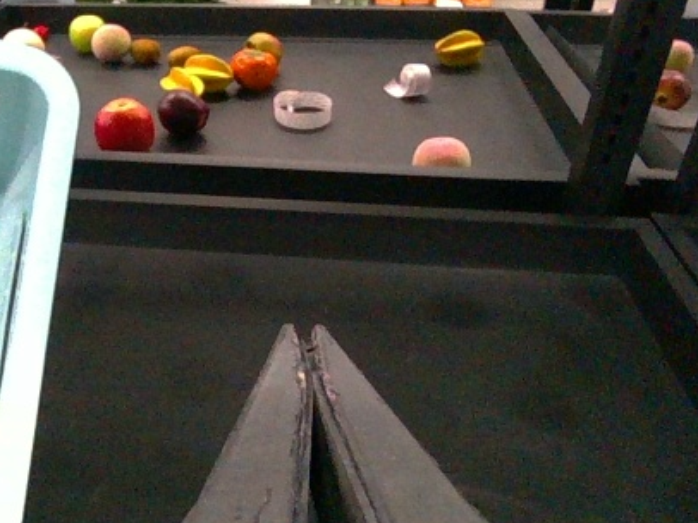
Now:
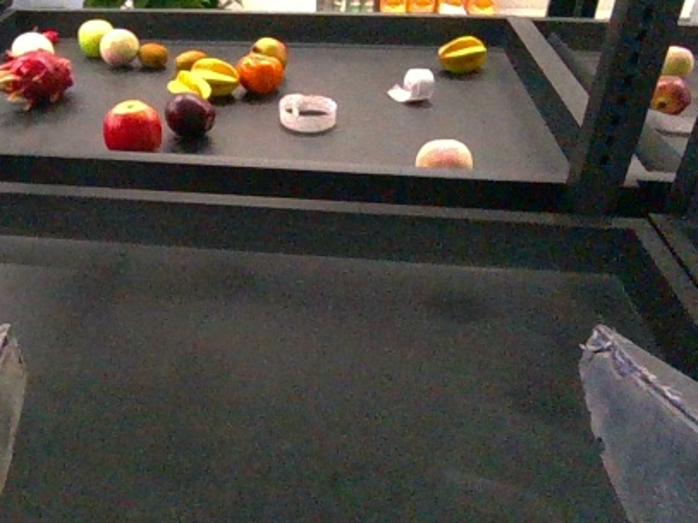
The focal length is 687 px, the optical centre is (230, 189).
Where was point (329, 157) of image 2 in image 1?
[325, 155]
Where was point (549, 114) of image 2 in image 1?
[548, 110]
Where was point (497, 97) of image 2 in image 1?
[495, 92]
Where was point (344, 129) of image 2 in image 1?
[340, 126]
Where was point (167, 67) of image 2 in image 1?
[160, 64]
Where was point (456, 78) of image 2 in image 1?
[453, 72]
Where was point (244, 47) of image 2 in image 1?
[238, 42]
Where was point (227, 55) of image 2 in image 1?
[221, 51]
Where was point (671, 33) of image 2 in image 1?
[674, 28]
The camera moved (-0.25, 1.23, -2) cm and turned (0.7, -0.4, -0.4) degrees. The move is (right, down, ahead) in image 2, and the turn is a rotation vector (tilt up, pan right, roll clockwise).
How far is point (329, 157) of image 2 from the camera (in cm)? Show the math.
Same point in image 1: (325, 155)
Lens distortion: small
With the camera's turn undone = (325, 155) rotated by (-0.7, 0.4, 0.4) degrees = (330, 164)
Disparity in y = 164 - 157 = 7 px, too small to triangulate
Depth by eye ≈ 106.1 cm
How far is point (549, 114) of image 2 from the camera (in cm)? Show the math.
Same point in image 1: (548, 110)
Lens distortion: small
With the camera's turn undone = (548, 110) rotated by (-0.7, 0.4, 0.4) degrees = (554, 120)
Disparity in y = 120 - 114 = 6 px, too small to triangulate
Depth by eye ≈ 111.7 cm
